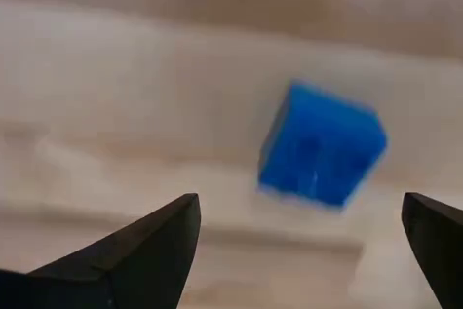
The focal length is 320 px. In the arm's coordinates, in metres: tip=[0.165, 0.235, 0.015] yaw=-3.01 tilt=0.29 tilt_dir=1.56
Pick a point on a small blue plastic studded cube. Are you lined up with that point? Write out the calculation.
Small blue plastic studded cube: pixel (321, 145)
Spot straight below the gripper: (303, 161)
Offset right in the picture ≈ 0.004 m
Offset up in the picture ≈ 0.020 m
Picture right, in the arm's axes = (cos(yaw), sin(yaw)) = (cos(-3.01), sin(-3.01)) = (-0.991, -0.131)
Picture up, in the arm's axes = (-sin(yaw), cos(yaw)) = (0.131, -0.991)
Move = offset right · picture right + offset up · picture up = 0.004 · (-0.991, -0.131) + 0.020 · (0.131, -0.991) = (-0.001, -0.020) m
Target = tip + move = (0.165, 0.235) + (-0.001, -0.020) = (0.164, 0.215) m
Length of the move = √((-0.001)² + (-0.020)²) = 0.02002 m
Lined up (within 0.02 m)? 0.02002 ≥ 0.02, so no
